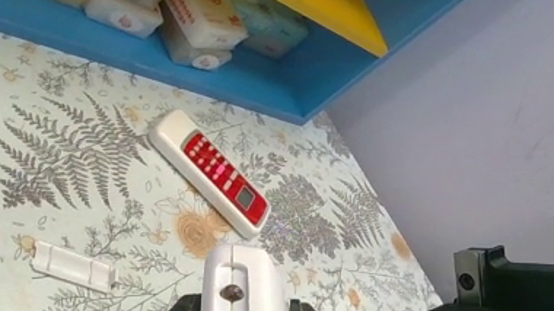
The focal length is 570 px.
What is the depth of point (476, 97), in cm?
73.2
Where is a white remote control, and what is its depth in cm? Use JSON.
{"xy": [175, 136], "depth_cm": 50.2}
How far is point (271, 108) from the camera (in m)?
0.66
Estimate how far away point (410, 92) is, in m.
0.78
